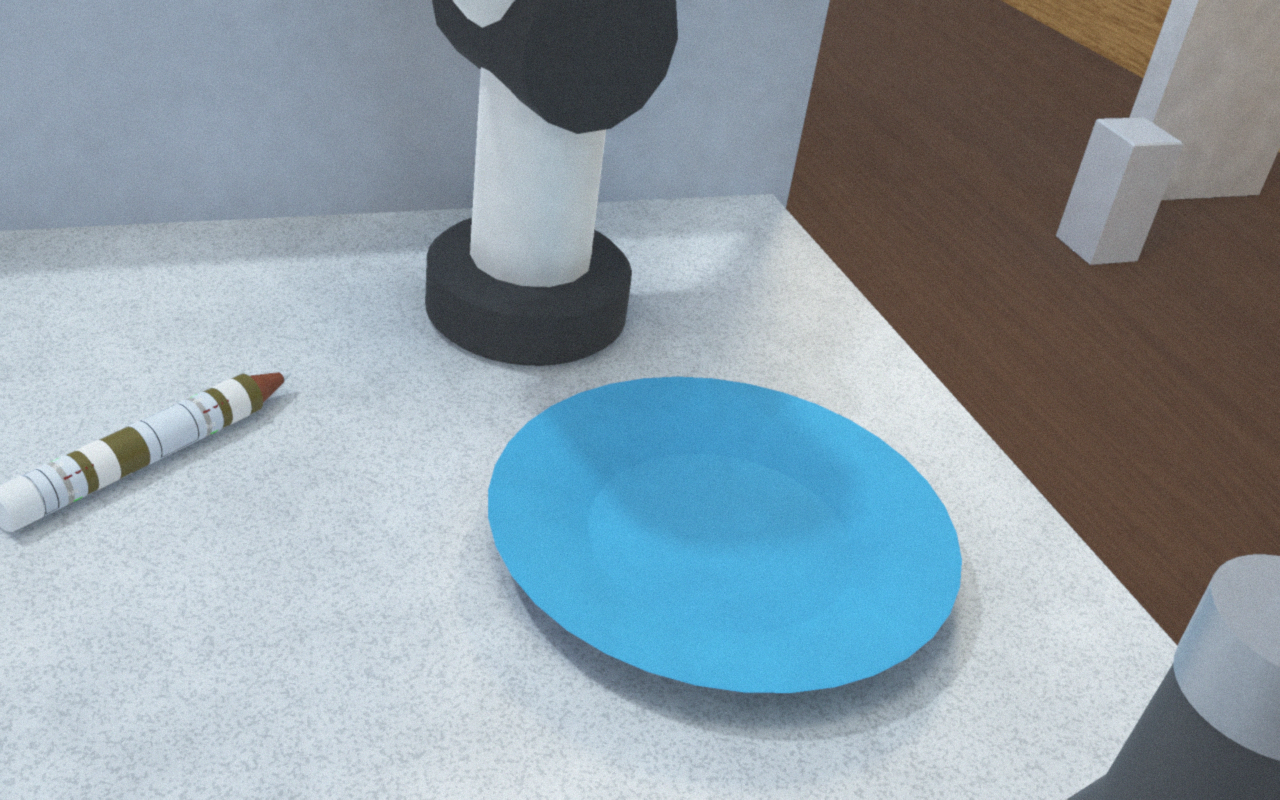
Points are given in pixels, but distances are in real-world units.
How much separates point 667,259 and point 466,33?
211 mm

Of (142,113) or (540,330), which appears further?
(142,113)

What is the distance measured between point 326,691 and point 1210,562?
175.1 cm

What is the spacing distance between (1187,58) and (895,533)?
257.3 cm

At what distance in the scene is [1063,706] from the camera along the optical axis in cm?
50.4

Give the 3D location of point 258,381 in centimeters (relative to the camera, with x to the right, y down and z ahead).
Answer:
(-17.1, -0.8, 58.4)

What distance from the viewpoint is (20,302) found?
0.638 m

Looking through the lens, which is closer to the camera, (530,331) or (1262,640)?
(1262,640)

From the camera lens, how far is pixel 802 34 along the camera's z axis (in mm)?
785

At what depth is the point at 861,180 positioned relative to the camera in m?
2.881

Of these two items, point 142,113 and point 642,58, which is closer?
point 642,58

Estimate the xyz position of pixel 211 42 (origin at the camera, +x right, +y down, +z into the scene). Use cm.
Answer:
(-22.1, -18.4, 67.0)

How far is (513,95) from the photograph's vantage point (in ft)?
1.935

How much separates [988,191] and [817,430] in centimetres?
246.0

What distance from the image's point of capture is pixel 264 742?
44.3cm

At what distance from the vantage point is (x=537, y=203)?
61.8 centimetres

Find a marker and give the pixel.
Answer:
(132, 448)

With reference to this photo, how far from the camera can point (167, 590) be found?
19.46 inches
